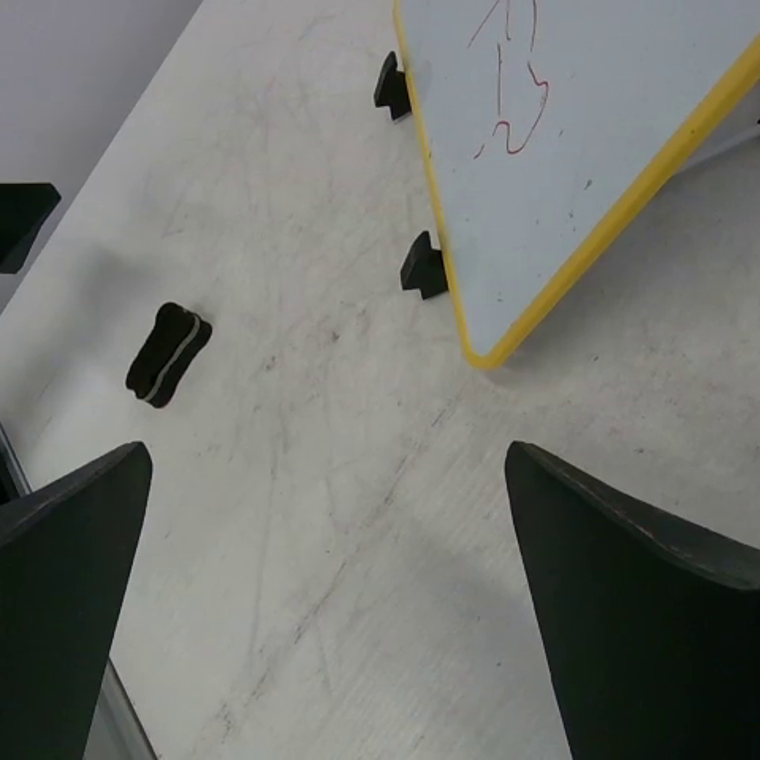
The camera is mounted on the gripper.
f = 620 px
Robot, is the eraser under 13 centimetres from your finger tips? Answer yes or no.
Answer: no
